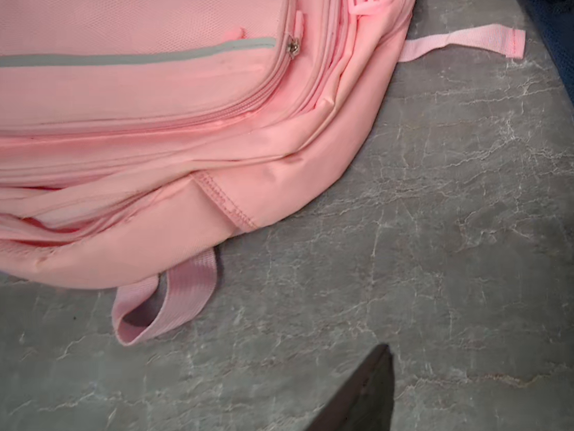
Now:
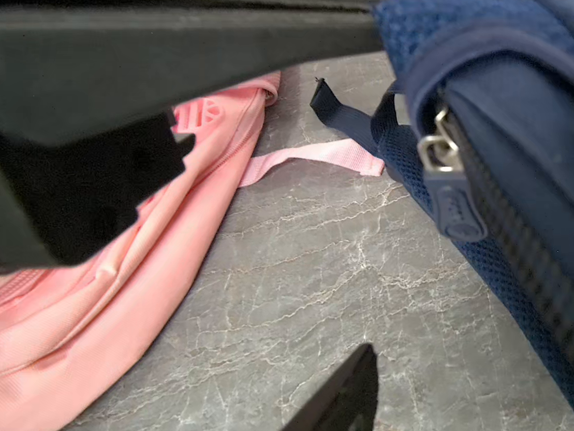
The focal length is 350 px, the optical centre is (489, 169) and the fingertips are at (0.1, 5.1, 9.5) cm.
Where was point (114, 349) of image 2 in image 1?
[328, 164]
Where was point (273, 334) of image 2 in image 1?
[444, 176]
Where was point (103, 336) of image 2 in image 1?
[323, 151]
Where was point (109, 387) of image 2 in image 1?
[320, 193]
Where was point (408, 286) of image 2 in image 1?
[552, 157]
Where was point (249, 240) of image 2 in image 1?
[412, 105]
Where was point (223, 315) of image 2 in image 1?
[400, 157]
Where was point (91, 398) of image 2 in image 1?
[311, 197]
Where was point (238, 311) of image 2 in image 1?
[412, 156]
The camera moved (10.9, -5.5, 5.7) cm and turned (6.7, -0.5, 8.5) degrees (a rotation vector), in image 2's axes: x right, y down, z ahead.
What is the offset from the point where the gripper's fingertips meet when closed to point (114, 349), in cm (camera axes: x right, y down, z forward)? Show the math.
In image 1: (328, 164)
Lens distortion: small
Corrected for the turn = (328, 164) rotated by (-6.7, 0.5, -8.5) degrees = (334, 229)
Shift in x = 334 - 114 = 220 px
Pixels from centre = 334 - 489 = -155 px
Depth = (focal length × move right - pixels from centre × move ahead) / shift = (350 × 10.9 - (-155) × 5.7) / 220 = (3815 - (-883.5)) / 220 = 4698.5 / 220 = 21.4 cm
Right of the camera ≈ -23.0 cm
Down from the camera ≈ 10.3 cm
Offset = (right, down, depth) - fingertips = (-23.0, 10.3, 21.4) - (0.1, 5.1, 9.5) = (-23.1, 5.2, 11.9) cm
Between the fingers? no
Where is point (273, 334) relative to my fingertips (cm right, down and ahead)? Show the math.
In image 1: (444, 176)
Lens distortion: small
Corrected for the turn = (444, 176) rotated by (-6.7, 0.5, -8.5) degrees = (451, 223)
Shift in x = 451 - 273 = 178 px
Pixels from centre = 451 - 489 = -38 px
Depth = (focal length × move right - pixels from centre × move ahead) / shift = (350 × 10.9 - (-38) × 5.7) / 178 = (3815 - (-216.6)) / 178 = 4031.6 / 178 = 22.6 cm
Right of the camera ≈ -14.0 cm
Down from the camera ≈ 10.0 cm
Offset = (right, down, depth) - fingertips = (-14.0, 10.0, 22.6) - (0.1, 5.1, 9.5) = (-14.1, 4.9, 13.1) cm
Between the fingers? no
